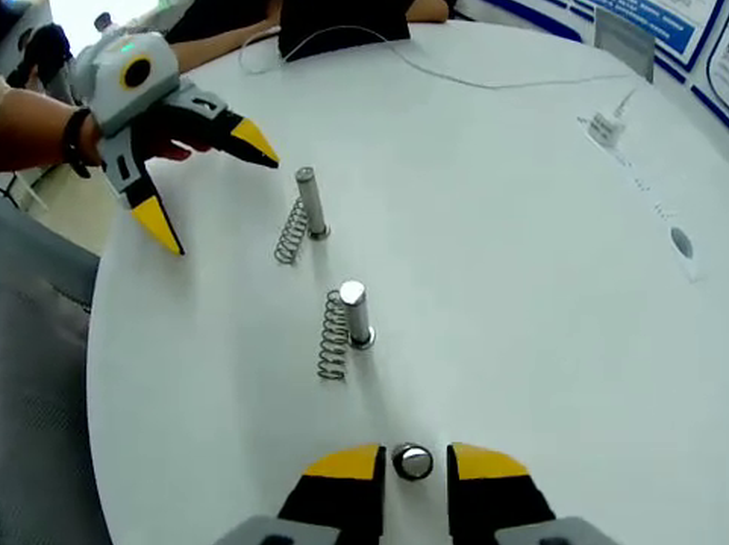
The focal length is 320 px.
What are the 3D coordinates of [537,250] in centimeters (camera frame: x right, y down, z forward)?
(13.1, -1.9, 21.9)

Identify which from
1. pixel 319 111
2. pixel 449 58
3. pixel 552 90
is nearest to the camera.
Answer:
pixel 319 111

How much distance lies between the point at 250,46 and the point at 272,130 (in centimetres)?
40.3

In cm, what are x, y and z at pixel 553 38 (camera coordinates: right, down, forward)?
(46.8, -65.6, 57.8)

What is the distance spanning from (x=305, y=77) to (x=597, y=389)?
0.481m

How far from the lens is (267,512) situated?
0.139m

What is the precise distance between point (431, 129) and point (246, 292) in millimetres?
234

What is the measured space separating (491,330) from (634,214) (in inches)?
8.87

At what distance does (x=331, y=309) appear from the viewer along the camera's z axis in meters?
0.202

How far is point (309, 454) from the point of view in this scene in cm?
15.7

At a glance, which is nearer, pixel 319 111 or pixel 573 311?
pixel 573 311

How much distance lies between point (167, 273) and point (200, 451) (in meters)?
0.140

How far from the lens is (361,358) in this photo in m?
0.185

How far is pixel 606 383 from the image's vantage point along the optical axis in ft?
0.530

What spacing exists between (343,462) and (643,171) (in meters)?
0.452

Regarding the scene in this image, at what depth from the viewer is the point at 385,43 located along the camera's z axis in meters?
0.456

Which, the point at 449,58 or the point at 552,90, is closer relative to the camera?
the point at 552,90

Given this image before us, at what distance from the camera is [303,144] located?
0.964 feet

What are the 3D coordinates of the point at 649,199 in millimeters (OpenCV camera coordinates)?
(321, -95, 253)

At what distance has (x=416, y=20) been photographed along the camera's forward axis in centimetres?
53.6

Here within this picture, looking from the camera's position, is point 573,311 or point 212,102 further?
point 212,102

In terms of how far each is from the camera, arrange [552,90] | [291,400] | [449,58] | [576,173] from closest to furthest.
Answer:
[291,400] < [576,173] < [552,90] < [449,58]

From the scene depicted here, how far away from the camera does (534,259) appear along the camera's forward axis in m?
0.215
